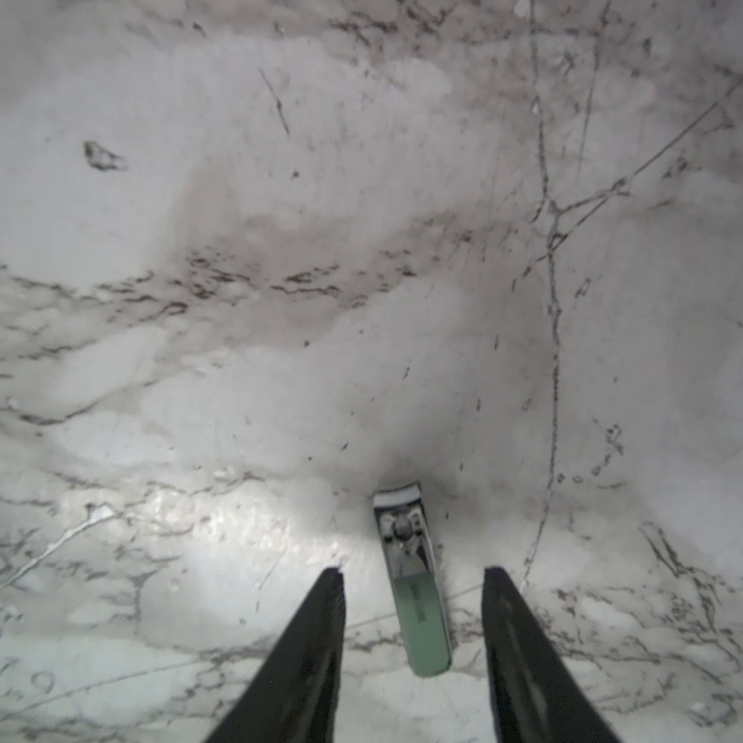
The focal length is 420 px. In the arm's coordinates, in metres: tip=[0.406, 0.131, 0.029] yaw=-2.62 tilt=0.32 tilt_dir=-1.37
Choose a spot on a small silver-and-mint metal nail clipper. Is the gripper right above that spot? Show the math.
Small silver-and-mint metal nail clipper: pixel (412, 582)
Spot straight below the gripper: (415, 571)
Offset right in the picture ~ -0.001 m
Offset up in the picture ~ -0.003 m
Picture right, in the arm's axes = (cos(yaw), sin(yaw)) = (cos(-2.62), sin(-2.62)) = (-0.867, -0.498)
Picture up, in the arm's axes = (-sin(yaw), cos(yaw)) = (0.498, -0.867)
Move = offset right * picture right + offset up * picture up = -0.001 * (-0.867, -0.498) + (-0.003) * (0.498, -0.867) = (-0.001, 0.003) m
Target = tip + move = (0.406, 0.131) + (-0.001, 0.003) = (0.405, 0.134) m
Distance to move = sqrt((-0.001)**2 + 0.003**2) = 0.003 m
Lined up (within 0.02 m)? 0.003 < 0.02, so yes
